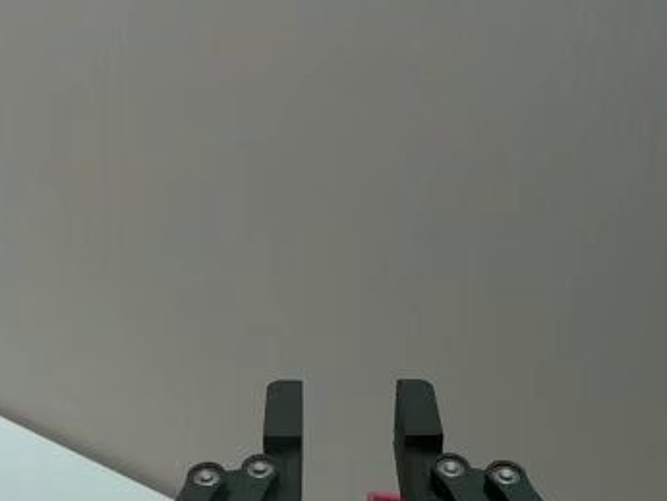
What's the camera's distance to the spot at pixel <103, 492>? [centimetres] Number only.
42.2
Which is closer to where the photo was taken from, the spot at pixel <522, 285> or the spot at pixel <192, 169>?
spot at pixel <522, 285>
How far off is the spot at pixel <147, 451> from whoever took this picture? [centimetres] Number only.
43.3
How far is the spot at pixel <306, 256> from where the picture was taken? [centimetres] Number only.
36.5
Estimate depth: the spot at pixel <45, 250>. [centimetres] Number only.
42.8
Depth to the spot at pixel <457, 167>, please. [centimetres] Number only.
32.8
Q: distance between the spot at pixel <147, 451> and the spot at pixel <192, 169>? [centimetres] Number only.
16.9
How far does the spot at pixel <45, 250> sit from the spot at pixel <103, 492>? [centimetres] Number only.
14.1
